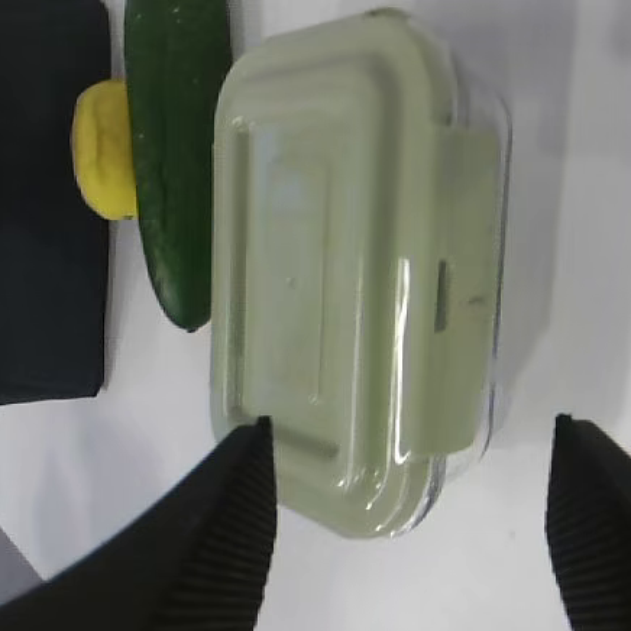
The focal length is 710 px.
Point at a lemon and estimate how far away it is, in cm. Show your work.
Pixel: (100, 138)
Endpoints: (96, 84), (108, 218)
Apparent span = √((108 - 96)² + (218 - 84)²) = 135 px
Real span ≈ 6.5 cm
Depth = focal length × real span / apparent span = 710 × 6.5 / 135 = 34.2 cm
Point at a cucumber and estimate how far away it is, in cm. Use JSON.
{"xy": [177, 39], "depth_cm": 30.9}
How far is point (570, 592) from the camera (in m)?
0.108
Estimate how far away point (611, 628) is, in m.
0.091
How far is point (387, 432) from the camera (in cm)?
19.5
